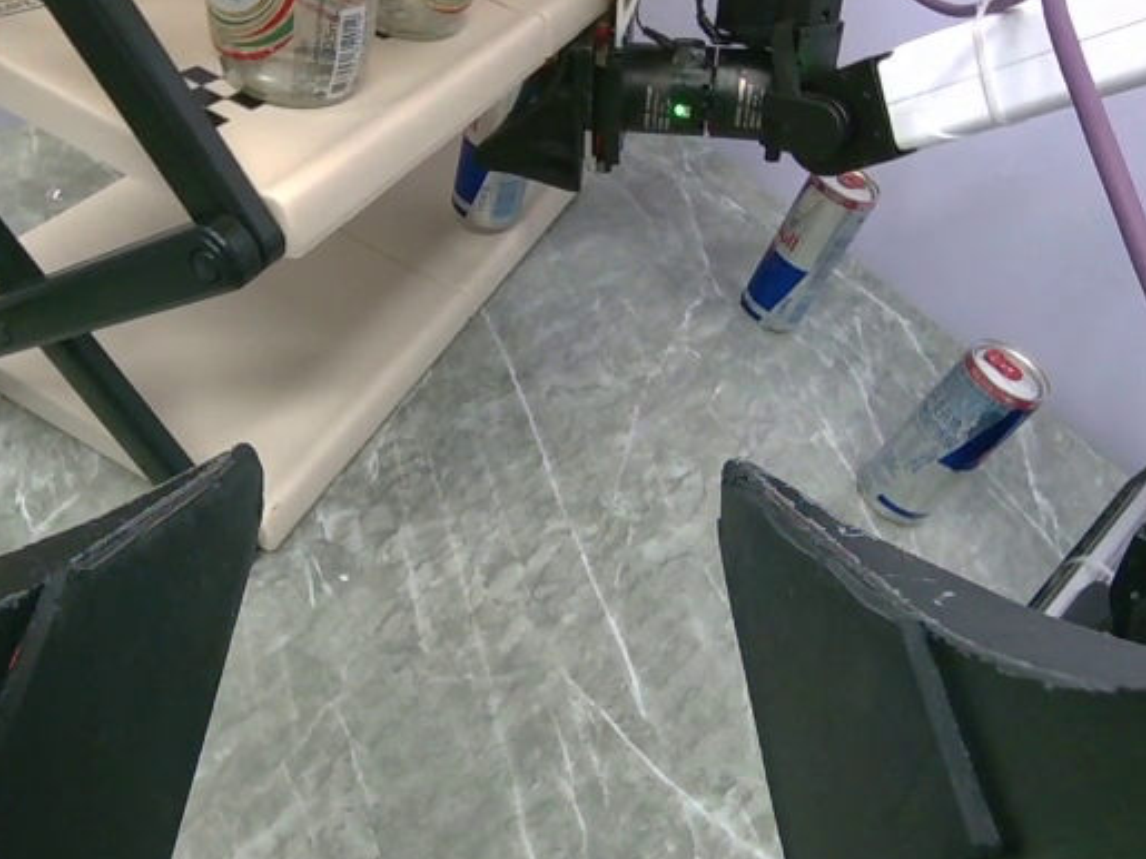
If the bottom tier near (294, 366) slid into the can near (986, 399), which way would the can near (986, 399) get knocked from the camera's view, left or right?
right
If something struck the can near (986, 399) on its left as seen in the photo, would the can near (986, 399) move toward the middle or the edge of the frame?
the edge
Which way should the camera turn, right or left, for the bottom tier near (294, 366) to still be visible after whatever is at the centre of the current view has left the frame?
left
